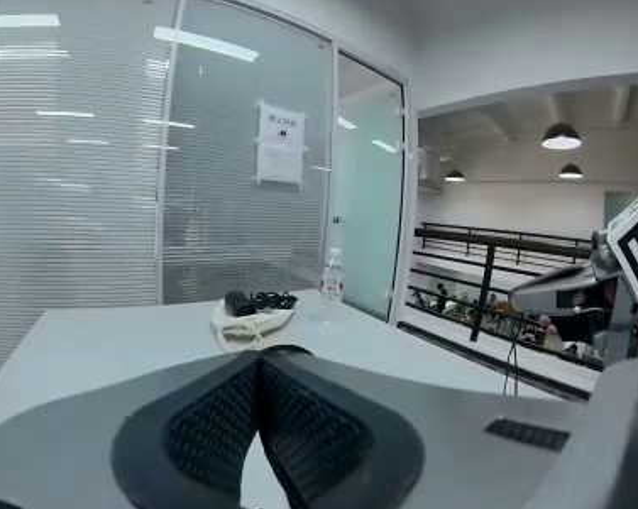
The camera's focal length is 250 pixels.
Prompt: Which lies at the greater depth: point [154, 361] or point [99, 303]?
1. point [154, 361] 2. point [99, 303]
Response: 2

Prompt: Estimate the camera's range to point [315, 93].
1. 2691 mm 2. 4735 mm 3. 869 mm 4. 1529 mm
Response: 4

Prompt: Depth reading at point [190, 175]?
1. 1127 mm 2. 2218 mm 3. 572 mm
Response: 1

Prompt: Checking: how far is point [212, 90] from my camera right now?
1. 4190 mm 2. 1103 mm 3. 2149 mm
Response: 2

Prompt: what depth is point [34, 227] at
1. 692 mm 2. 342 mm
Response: 1

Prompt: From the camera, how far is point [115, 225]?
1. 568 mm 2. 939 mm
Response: 2

